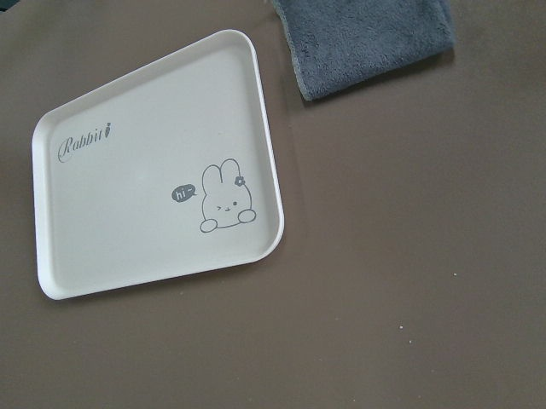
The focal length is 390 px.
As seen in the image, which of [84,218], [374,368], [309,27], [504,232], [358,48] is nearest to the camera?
[504,232]

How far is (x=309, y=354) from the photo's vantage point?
1.044 ft

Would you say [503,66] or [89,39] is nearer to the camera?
[503,66]

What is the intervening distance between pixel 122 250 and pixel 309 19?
0.29 meters

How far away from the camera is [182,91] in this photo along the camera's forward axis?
403 mm

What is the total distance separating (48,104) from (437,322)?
1.641 ft

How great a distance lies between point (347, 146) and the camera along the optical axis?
324 mm

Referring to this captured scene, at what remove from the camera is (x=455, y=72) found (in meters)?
0.30

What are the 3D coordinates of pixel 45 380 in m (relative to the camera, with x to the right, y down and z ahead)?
(-0.258, 0.200, 0.443)

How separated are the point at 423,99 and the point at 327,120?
0.08 m

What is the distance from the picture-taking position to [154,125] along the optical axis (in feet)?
1.36

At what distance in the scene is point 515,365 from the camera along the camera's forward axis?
25.9 centimetres

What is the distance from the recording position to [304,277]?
0.33 meters

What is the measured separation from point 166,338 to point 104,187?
0.588 feet

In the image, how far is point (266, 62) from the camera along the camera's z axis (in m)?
0.37

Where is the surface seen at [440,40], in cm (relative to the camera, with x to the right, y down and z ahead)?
(12.1, -11.9, 28.7)

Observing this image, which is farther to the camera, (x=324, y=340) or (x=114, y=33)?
(x=114, y=33)

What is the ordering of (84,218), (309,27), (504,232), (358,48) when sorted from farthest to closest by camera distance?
1. (84,218)
2. (309,27)
3. (358,48)
4. (504,232)

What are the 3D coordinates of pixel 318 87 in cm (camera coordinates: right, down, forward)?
(3.7, -9.7, 32.9)

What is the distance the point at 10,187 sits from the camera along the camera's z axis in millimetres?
509

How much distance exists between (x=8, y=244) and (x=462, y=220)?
52.1cm

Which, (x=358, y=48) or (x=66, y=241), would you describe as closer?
(x=358, y=48)

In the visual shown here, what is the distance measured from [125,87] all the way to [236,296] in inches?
10.33
